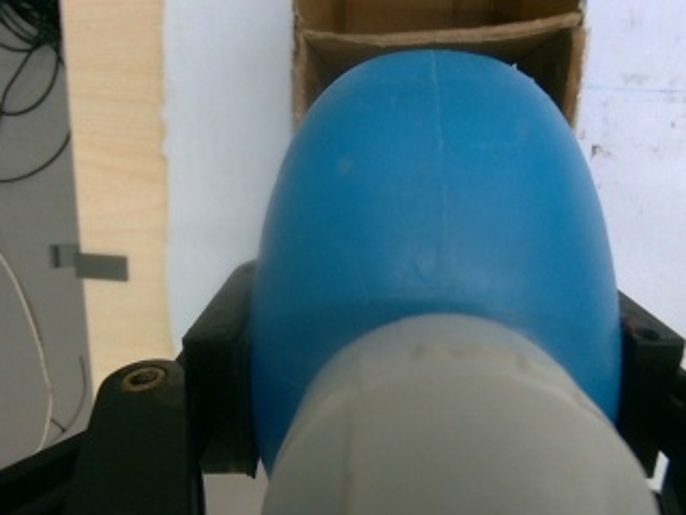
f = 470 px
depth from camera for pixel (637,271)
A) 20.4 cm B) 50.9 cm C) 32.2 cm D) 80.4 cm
C
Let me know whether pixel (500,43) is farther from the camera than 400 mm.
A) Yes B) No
B
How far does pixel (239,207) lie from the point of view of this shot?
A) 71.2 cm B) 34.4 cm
B
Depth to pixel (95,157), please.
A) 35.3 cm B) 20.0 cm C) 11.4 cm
A
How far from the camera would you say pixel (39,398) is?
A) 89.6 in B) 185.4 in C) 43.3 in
C
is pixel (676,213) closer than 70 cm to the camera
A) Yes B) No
A
